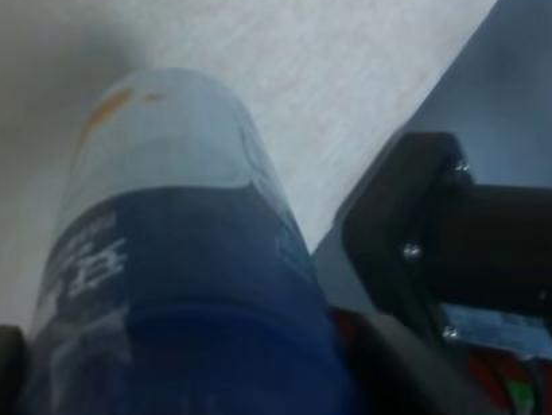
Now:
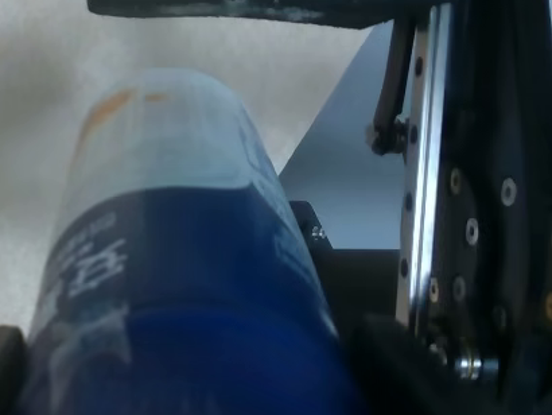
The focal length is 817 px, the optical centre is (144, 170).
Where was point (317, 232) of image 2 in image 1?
[461, 166]
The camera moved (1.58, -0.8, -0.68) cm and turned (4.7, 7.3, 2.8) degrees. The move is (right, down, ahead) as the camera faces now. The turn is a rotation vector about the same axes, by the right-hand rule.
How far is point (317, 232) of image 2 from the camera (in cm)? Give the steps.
Match in image 1: (461, 166)
Lens distortion: small
With the camera's turn undone = (461, 166) rotated by (-4.7, -7.3, -2.8) degrees = (348, 220)
Parallax in x = 348 - 317 = 31 px
Pixels from centre = 348 - 144 = 204 px
Depth = (focal length · move right - pixels from centre · move ahead) / parallax = (817 · 1.58 - 204 · (-0.68)) / 31 = (1290.86 - (-138.72)) / 31 = 1429.58 / 31 = 46.1 cm
